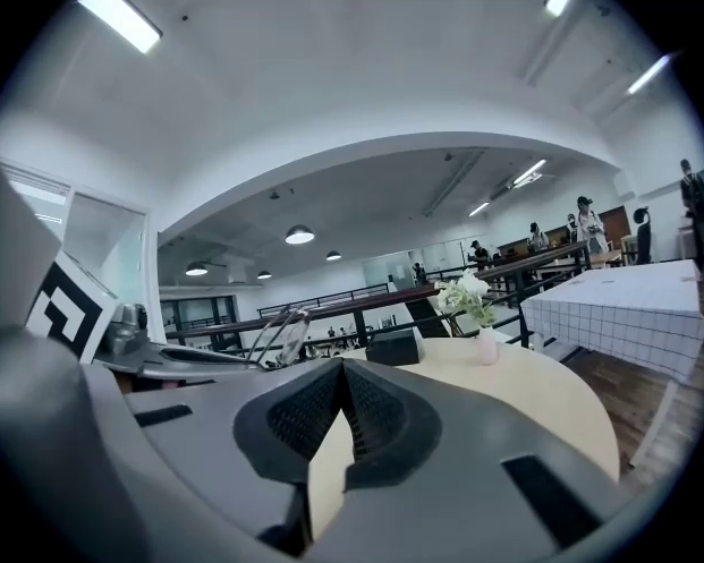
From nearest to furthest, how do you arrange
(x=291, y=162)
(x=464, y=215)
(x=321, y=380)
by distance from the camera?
(x=321, y=380)
(x=291, y=162)
(x=464, y=215)

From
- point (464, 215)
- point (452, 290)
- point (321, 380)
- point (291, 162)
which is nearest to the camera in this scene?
point (321, 380)

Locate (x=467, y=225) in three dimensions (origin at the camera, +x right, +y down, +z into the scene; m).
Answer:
(3.908, -1.848, 5.006)

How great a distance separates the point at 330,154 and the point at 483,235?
19.919 feet

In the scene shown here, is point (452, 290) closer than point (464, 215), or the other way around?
point (452, 290)

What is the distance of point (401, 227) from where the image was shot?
5.211m

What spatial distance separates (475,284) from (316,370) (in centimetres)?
52.5

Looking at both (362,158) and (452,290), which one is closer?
(452,290)

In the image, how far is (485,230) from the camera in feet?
16.125

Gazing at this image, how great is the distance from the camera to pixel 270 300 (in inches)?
222.02

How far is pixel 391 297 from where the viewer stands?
3.487 ft

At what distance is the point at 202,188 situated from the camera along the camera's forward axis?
1150 millimetres

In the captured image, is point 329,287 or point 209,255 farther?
point 329,287

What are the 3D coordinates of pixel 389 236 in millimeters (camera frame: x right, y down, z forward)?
(1187, -1432, 5241)

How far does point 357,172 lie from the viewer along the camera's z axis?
3.030 m

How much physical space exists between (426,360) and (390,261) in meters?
5.031

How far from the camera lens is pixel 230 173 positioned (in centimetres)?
112.2

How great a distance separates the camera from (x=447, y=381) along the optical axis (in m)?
0.431

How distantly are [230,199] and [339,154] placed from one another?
1.029 metres

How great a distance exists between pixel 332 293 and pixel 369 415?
18.028 feet

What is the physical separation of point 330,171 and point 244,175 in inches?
84.92

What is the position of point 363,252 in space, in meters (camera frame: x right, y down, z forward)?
(0.357, -0.927, 5.305)

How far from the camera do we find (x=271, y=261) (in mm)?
5459
